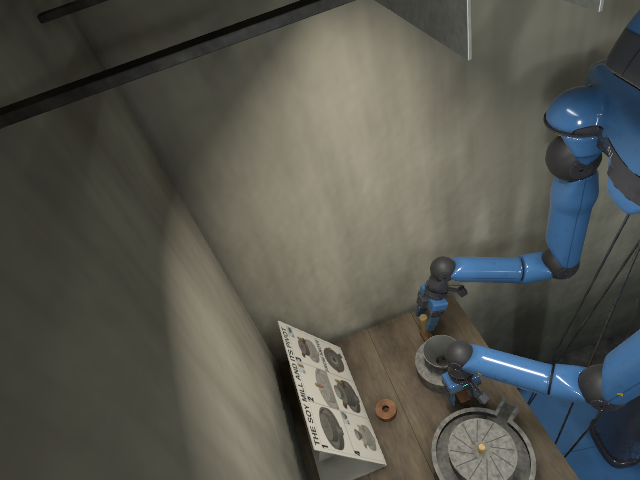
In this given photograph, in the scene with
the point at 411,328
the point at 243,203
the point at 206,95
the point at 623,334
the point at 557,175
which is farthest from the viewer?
the point at 623,334

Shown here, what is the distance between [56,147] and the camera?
21.45 inches

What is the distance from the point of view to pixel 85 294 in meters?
0.481

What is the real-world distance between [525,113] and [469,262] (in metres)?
0.431

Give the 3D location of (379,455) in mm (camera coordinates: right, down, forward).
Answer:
(169, 611, 1292)

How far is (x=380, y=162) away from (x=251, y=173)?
1.118 feet

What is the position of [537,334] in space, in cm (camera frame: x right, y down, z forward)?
(96.5, 41.9, 202.1)

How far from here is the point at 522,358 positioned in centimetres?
110.5

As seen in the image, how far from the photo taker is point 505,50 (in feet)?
3.594

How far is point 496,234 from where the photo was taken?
4.969ft

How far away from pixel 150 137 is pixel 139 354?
0.587 metres

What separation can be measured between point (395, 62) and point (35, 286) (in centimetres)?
88.5

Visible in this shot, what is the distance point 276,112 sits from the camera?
103.5 cm

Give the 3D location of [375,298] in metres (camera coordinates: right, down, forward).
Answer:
(0.189, 0.199, 1.551)

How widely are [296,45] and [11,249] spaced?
734mm

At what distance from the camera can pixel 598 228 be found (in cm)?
165.0

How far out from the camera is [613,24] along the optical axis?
113.2 centimetres

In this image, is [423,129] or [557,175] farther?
[423,129]

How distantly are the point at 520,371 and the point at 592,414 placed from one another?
3.165ft

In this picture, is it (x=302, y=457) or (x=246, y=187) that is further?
(x=302, y=457)

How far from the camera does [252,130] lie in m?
1.046

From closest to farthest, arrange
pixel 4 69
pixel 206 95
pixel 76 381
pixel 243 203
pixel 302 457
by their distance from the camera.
1. pixel 76 381
2. pixel 4 69
3. pixel 206 95
4. pixel 243 203
5. pixel 302 457

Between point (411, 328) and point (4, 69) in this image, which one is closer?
point (4, 69)
